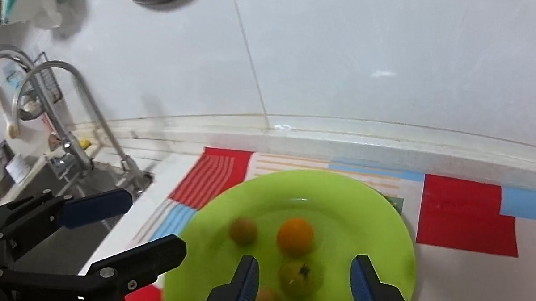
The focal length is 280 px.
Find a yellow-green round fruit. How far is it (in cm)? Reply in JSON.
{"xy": [299, 277], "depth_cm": 19.4}
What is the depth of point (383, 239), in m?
0.216
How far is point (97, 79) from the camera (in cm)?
39.2
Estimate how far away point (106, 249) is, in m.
0.284
